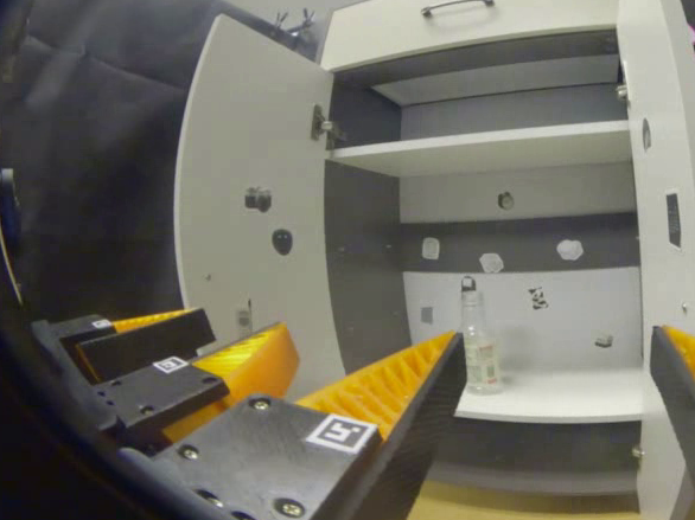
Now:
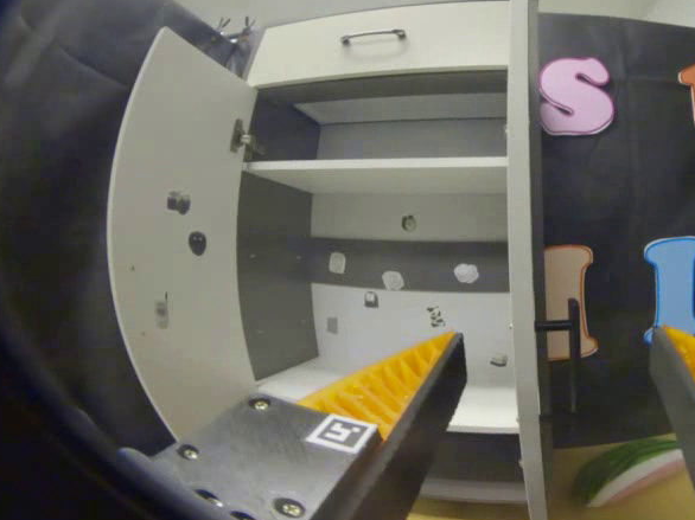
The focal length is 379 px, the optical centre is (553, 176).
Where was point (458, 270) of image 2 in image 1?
[561, 247]
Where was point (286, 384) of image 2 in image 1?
hidden
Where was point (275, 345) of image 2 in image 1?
[367, 341]
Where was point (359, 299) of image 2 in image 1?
[455, 285]
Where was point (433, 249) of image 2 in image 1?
[533, 226]
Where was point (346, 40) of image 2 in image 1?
[428, 12]
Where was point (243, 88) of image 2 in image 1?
[318, 72]
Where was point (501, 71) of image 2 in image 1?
[607, 30]
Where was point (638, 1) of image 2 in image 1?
out of view
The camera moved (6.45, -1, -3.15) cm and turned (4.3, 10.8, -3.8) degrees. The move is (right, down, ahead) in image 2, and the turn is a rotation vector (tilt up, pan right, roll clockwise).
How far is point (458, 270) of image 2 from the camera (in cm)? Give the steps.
In image 1: (561, 247)
Lens distortion: too large to triangulate
Estimated depth ≈ 75.7 cm
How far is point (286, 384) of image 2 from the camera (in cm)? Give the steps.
In image 1: hidden, so can't triangulate
Estimated depth ≈ 44.1 cm
